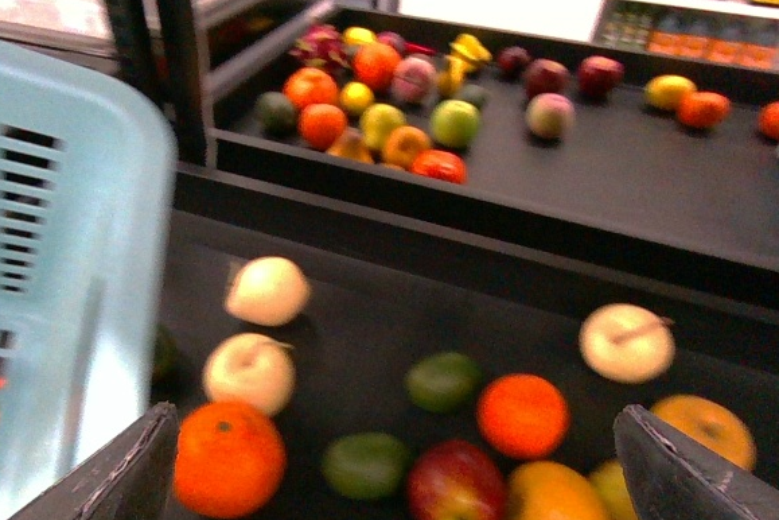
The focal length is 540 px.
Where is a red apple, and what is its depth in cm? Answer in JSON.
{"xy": [454, 482], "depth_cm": 42.6}
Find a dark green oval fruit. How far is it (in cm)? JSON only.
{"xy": [365, 465], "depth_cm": 46.0}
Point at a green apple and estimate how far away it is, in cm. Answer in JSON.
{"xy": [454, 121], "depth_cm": 92.2}
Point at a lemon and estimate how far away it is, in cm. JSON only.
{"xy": [350, 103], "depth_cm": 96.2}
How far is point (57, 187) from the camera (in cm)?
27.4
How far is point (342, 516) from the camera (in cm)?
48.0
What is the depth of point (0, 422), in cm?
33.9
